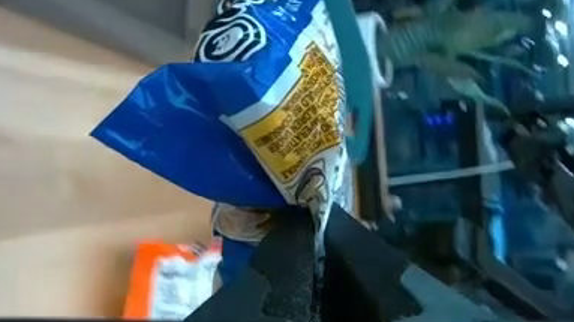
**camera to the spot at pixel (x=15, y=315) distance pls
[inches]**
9.2 in.

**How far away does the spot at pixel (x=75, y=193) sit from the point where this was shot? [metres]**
0.270 m.

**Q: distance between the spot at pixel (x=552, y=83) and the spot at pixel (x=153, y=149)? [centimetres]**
350.6 cm.

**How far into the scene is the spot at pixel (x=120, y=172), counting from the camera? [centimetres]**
30.3 cm.

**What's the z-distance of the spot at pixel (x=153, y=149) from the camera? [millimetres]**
95 mm.

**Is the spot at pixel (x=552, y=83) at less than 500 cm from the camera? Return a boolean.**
True

